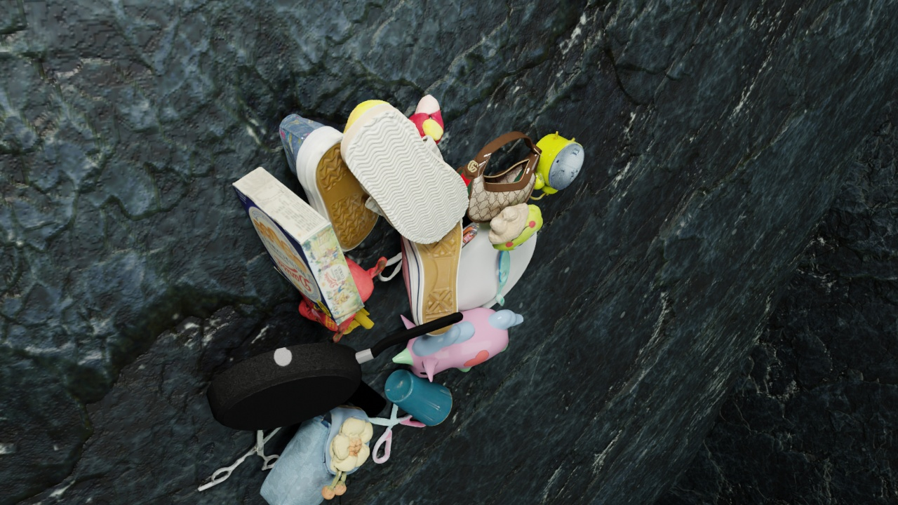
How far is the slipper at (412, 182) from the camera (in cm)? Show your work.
Edges: (352, 111), (447, 234)
Physical span across the line of sight ~ 18.3 cm
Apparent span = sqrt((447 - 352)**2 + (234 - 111)**2) = 155 px
Focal length ~ 640 px
Depth = focal length * physical span / apparent span = 640 * 18.3 / 155 = 75.6 cm
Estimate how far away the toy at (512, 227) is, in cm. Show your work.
Edges: (490, 242), (538, 207)
Physical span across the line of sight ~ 9.0 cm
Apparent span = sqrt((538 - 490)**2 + (242 - 207)**2) = 59 px
Depth = focal length * physical span / apparent span = 640 * 9.0 / 59 = 97.6 cm
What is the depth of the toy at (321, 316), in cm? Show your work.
Edges: (299, 313), (386, 259)
Physical span across the line of sight ~ 13.8 cm
Apparent span = sqrt((386 - 299)**2 + (313 - 259)**2) = 102 px
Depth = focal length * physical span / apparent span = 640 * 13.8 / 102 = 86.6 cm
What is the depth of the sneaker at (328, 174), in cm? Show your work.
Edges: (292, 114), (351, 250)
Physical span across the line of sight ~ 17.5 cm
Apparent span = sqrt((351 - 292)**2 + (250 - 114)**2) = 148 px
Depth = focal length * physical span / apparent span = 640 * 17.5 / 148 = 75.7 cm
